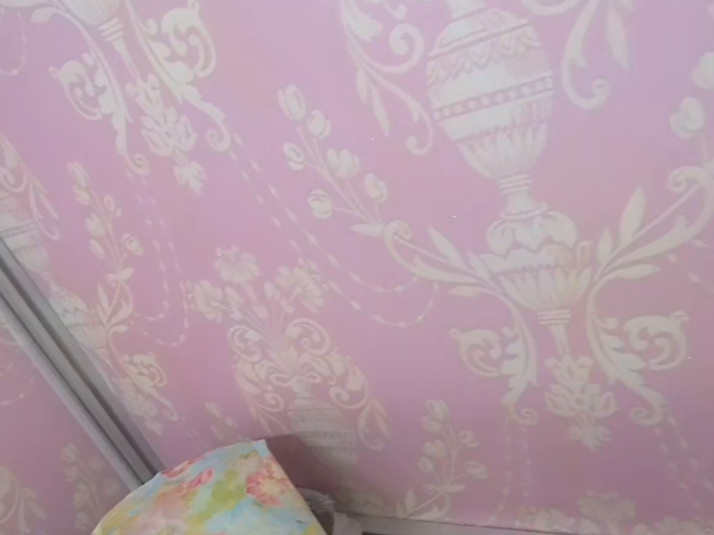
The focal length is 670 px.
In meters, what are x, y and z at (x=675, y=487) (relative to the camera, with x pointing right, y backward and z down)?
(0.263, -0.529, 0.171)

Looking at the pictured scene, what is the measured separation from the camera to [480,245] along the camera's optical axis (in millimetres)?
495

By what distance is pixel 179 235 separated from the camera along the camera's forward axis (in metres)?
0.636

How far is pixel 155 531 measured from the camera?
1.957 ft

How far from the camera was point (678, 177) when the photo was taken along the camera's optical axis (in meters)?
0.408

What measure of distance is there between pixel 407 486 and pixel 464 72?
41.2 cm

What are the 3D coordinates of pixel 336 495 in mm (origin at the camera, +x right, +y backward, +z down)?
(-22, -753, 249)

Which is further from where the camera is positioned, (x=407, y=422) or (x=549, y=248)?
(x=407, y=422)

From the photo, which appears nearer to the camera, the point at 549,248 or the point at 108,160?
the point at 549,248

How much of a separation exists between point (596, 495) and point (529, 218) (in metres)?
0.262

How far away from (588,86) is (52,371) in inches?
26.76

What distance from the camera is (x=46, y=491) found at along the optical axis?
799 mm

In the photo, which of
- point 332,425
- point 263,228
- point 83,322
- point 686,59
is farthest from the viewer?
point 83,322

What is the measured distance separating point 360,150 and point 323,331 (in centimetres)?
18.1

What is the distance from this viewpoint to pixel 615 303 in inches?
18.45

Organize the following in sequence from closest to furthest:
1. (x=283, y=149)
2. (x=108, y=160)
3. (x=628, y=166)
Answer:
(x=628, y=166) → (x=283, y=149) → (x=108, y=160)

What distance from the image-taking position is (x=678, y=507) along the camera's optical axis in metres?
0.537

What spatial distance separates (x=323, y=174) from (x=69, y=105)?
0.244 meters

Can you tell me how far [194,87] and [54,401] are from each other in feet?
1.535

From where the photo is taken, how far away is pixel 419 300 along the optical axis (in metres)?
0.548

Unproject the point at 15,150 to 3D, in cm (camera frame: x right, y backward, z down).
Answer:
(-32.4, -67.6, -9.9)

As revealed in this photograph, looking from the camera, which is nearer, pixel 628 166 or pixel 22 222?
pixel 628 166

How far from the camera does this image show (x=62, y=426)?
0.827 metres
